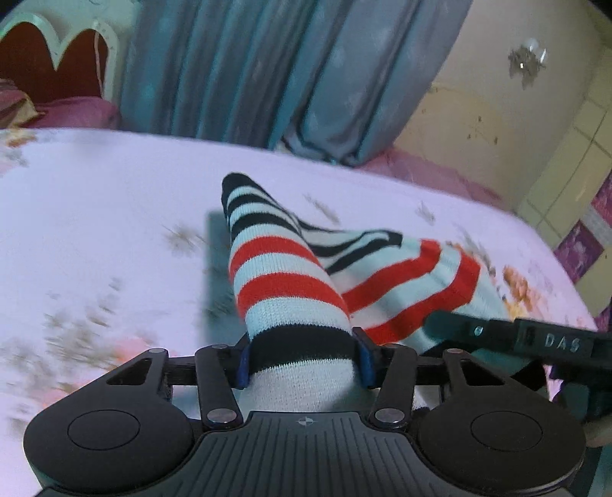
Q: What's nearer the camera in this picture, the yellowish wall at (497, 96) or the small knit garment at (283, 283)?
A: the small knit garment
Q: is the blue-grey curtain at (249, 69) further away than 50 centimetres from cam
True or false?
A: true
Q: What distance separates the spot at (201, 288) from the camera, in centimeters? Round it.
A: 24 centimetres
Q: Verify: the spot at (202, 83) has smaller depth from the camera than the floral bedsheet at (96, 214). True or false?
A: false
Q: How much distance separates the camera from the spot at (210, 215), in centimeters? Round it.
A: 31 centimetres
